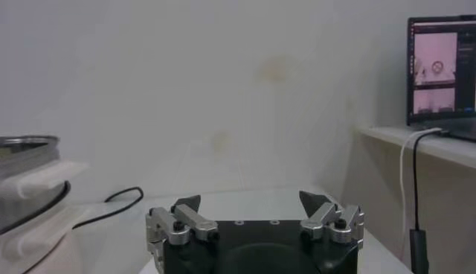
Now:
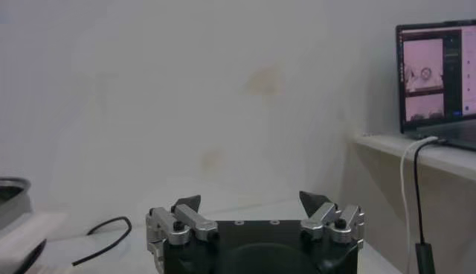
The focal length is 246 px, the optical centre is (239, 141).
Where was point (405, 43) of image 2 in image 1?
[417, 36]
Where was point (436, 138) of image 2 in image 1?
[439, 129]
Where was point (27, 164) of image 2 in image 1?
[56, 134]
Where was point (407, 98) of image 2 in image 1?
[415, 91]
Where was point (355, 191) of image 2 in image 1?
[359, 182]
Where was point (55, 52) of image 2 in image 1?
[85, 33]
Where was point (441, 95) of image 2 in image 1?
[452, 90]
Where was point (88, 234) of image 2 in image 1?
[105, 201]
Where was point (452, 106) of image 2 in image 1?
[463, 101]
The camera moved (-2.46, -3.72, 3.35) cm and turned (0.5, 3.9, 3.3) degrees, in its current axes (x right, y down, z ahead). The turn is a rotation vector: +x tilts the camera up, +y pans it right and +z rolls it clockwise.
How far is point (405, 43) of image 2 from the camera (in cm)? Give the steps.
Match in image 1: (417, 36)
Lens distortion: small
Without the rotation = (417, 36) rotated by (-0.5, -3.9, -3.3) degrees = (386, 34)
Parallax in x = 386 - 405 = -19 px
Pixels from centre = 386 - 239 = 147 px
Depth = (focal length * move right - pixels from centre * move ahead) / parallax = (246 * (-2.46) - 147 * 3.35) / (-19) = (-605.16 - 492.45) / (-19) = -1097.61 / (-19) = 57.8 cm
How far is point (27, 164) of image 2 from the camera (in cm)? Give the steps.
Match in image 1: (56, 134)
Lens distortion: small
Without the rotation = (56, 134) rotated by (-0.5, -3.9, -3.3) degrees = (29, 147)
Parallax in y = 147 - 164 = -17 px
Pixels from centre = 147 - 141 = 6 px
Depth = (focal length * move down - pixels from centre * move ahead) / parallax = (246 * (-3.72) - 6 * 3.35) / (-17) = (-915.12 - 20.1) / (-17) = -935.22 / (-17) = 55.0 cm
